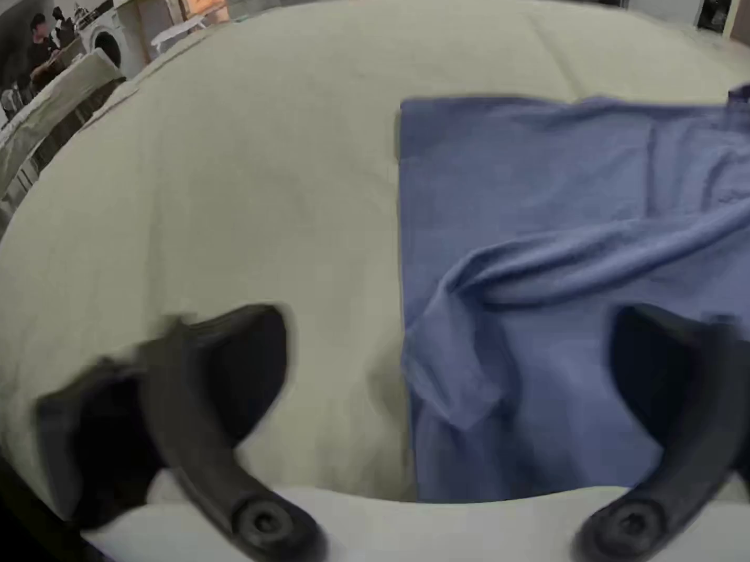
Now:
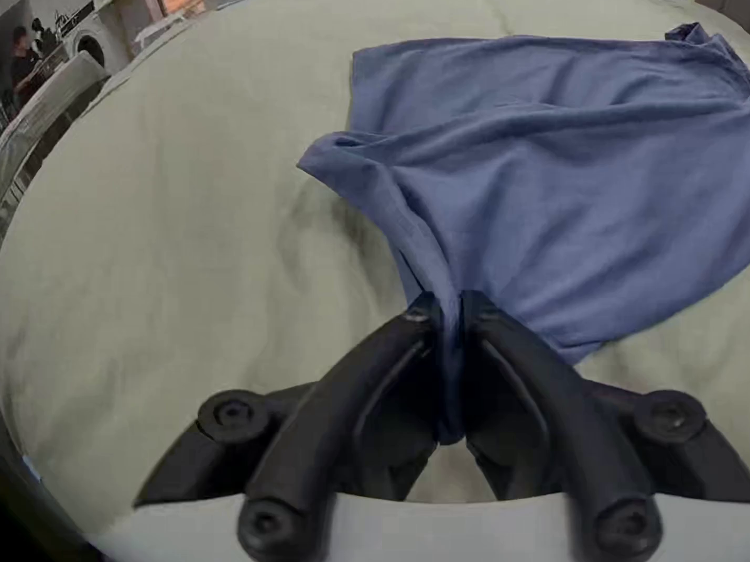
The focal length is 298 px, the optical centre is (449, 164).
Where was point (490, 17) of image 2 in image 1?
[555, 70]
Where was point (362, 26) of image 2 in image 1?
[406, 69]
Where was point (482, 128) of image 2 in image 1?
[590, 257]
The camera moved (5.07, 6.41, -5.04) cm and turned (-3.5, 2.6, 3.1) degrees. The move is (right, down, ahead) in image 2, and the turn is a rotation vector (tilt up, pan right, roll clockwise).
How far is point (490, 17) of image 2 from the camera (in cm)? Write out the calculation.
Same point in image 1: (555, 70)
Lens distortion: too large to triangulate
Depth by eye: about 40.2 cm
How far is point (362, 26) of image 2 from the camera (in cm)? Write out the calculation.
Same point in image 1: (406, 69)
Lens distortion: too large to triangulate
Depth by eye: about 38.3 cm
